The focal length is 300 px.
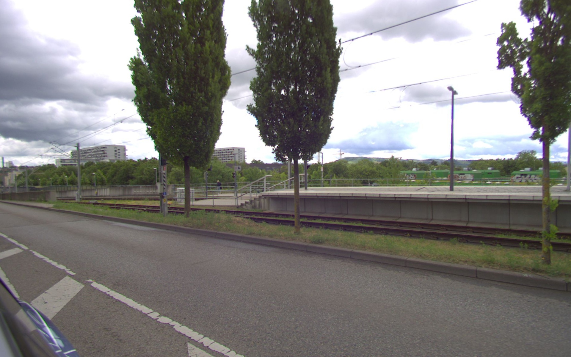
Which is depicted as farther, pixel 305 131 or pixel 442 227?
pixel 442 227

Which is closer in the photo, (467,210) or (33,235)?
(33,235)

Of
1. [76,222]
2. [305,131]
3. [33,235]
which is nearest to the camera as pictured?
[305,131]

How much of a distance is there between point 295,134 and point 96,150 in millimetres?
43178

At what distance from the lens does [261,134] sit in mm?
8356

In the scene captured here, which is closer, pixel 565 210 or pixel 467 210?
pixel 565 210

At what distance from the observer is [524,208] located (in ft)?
32.1

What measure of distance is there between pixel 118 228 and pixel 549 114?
38.5 feet

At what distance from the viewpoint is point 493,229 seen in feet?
30.1

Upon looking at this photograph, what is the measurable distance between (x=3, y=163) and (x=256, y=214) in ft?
192

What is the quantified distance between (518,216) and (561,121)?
623 cm

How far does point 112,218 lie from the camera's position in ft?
40.7

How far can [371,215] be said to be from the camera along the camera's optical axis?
1285cm

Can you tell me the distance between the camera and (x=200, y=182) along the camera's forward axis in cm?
4587

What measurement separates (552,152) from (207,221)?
8217 mm

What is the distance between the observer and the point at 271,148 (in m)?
8.94

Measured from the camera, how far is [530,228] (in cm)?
866

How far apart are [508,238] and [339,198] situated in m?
6.69

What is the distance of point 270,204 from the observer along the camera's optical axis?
1665cm

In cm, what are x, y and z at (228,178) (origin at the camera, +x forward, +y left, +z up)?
(4676, 831, -14)

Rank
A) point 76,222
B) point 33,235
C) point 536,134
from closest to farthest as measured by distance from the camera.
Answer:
point 536,134 → point 33,235 → point 76,222

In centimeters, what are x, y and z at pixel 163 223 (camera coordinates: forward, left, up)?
(1000, 397, -150)

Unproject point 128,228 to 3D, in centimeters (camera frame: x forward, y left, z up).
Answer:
(1035, 531, -171)
